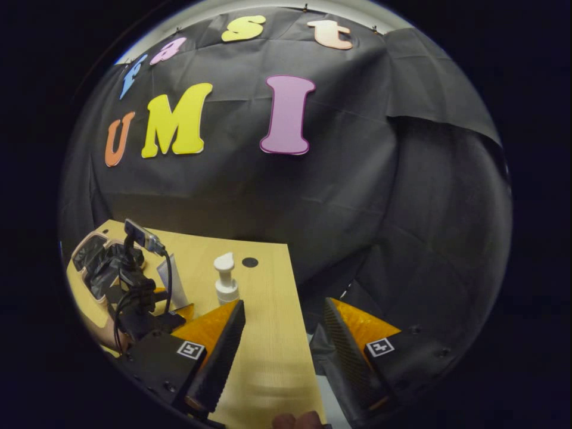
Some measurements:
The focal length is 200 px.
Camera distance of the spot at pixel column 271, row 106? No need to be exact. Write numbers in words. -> sixty centimetres
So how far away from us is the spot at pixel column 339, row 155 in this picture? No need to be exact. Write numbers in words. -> sixty-nine centimetres
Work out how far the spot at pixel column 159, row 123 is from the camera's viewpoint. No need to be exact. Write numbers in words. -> fifty-nine centimetres
